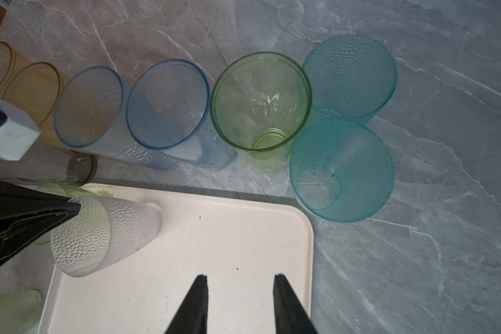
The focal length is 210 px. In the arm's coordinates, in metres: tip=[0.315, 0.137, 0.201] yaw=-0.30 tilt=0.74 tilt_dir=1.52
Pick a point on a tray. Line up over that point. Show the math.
Tray: at (239, 241)
Where the gripper would land: (273, 244)
Error right in the picture ≈ -0.046 m
Error up in the picture ≈ 0.003 m
Picture right, in the arm's axes = (cos(yaw), sin(yaw)) = (cos(-0.30), sin(-0.30)) = (0.955, -0.296)
Picture up, in the arm's axes = (-sin(yaw), cos(yaw)) = (0.296, 0.955)
Move = error right · picture right + error up · picture up = -0.046 · (0.955, -0.296) + 0.003 · (0.296, 0.955) = (-0.043, 0.016) m
Goal = tip + move = (0.315, 0.137) + (-0.043, 0.016) = (0.272, 0.153) m
Length of the move = √((-0.043)² + 0.016²) = 0.046 m
Lined up already (within 0.02 m)? 0.046 ≥ 0.02, so no
